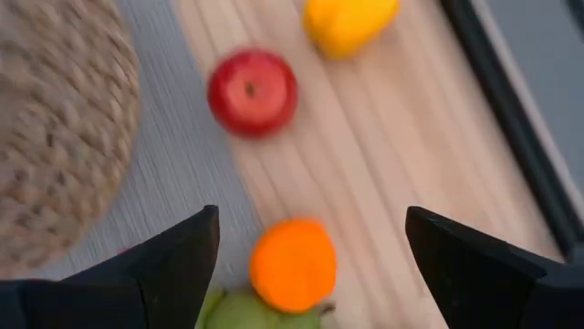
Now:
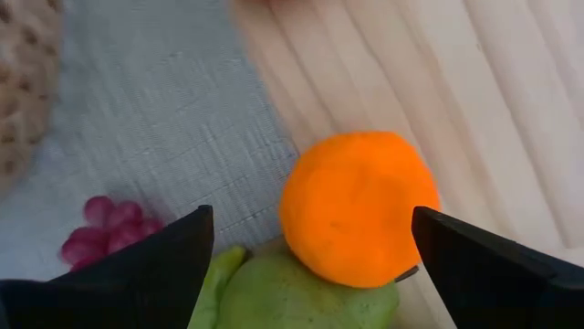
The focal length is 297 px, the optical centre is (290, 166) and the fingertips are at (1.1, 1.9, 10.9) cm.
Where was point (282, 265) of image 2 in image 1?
[248, 298]
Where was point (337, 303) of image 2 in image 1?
[280, 322]
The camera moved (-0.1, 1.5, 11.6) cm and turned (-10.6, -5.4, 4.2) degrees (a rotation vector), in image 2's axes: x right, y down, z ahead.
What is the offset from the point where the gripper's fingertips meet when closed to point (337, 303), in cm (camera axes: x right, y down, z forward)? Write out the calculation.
Same point in image 1: (280, 322)
Lens distortion: small
Corrected for the turn = (280, 322) rotated by (10.6, 5.4, -4.2) degrees = (317, 257)
Disparity in y = 257 - 303 = -46 px
Pixels from centre = 257 - 166 = 91 px
Depth = (focal length · move down - pixels from centre · move ahead) / disparity = (297 · 1.5 - 91 · 11.6) / (-46) = (445.5 - 1055.6) / (-46) = -610.1 / (-46) = 13.3 cm
Right of the camera = (x - centre x) · depth / focal length = (337 - 290) · 13.3 / 297 = 2.1 cm
Down from the camera = (y - centre y) · depth / focal length = (303 - 166) · 13.3 / 297 = 6.1 cm
Offset = (right, down, depth) - fingertips = (2.1, 6.1, 13.3) - (1.1, 1.9, 10.9) = (1.0, 4.2, 2.4) cm
Is that point where the fingertips would close? no
